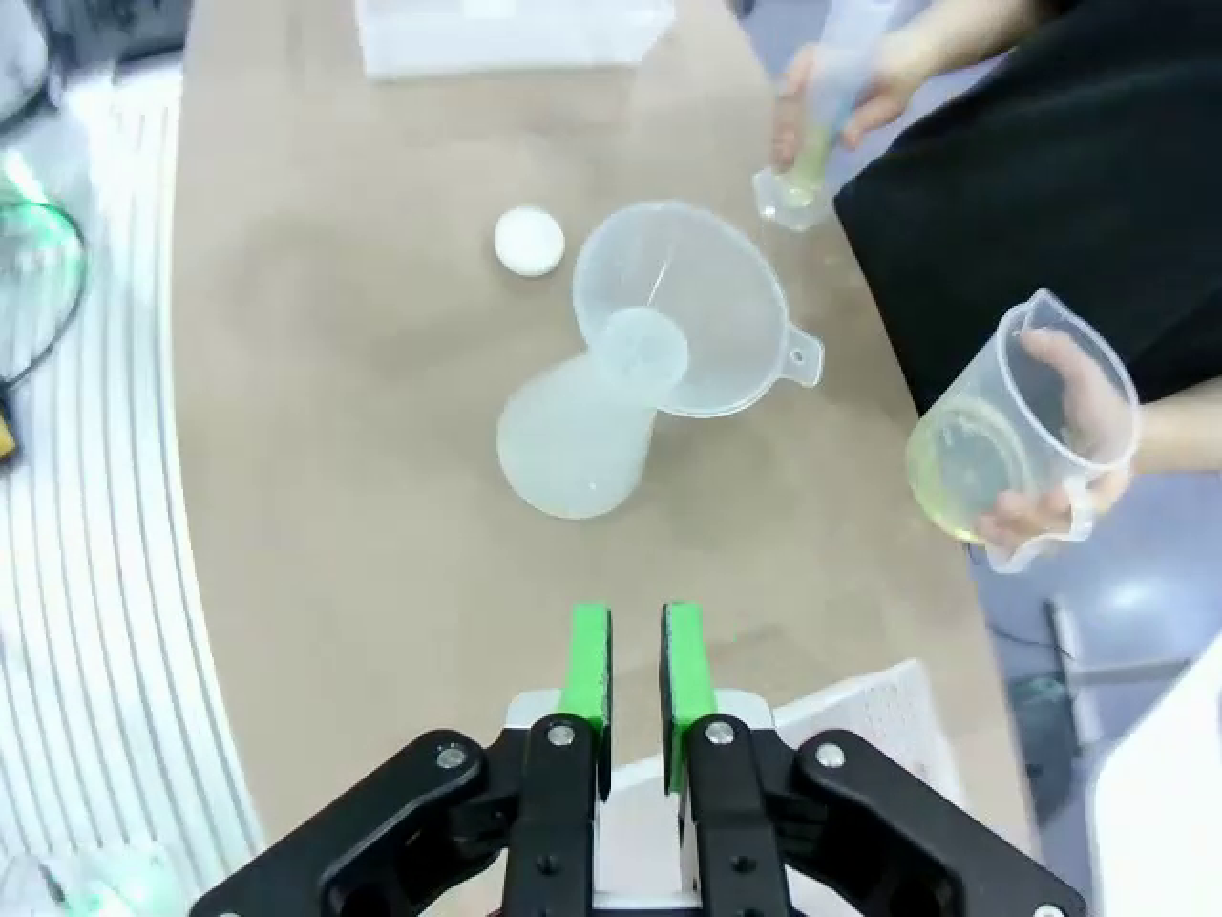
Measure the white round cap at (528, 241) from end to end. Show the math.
Real size ≈ 5.4 cm
Endpoints: (495, 241), (564, 241)
Size in the image = 564 - 495 = 69 px
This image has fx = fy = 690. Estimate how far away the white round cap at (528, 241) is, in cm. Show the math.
Distance from the camera = focal length * real size / size in the image = 690 * 5.4 / 69 = 54.0 cm
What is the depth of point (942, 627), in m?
0.54
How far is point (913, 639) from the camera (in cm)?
52.9
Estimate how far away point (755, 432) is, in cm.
53.6
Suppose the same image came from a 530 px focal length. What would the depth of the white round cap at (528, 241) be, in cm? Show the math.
Distance from the camera = focal length * real size / size in the image = 530 * 5.4 / 69 = 41.5 cm
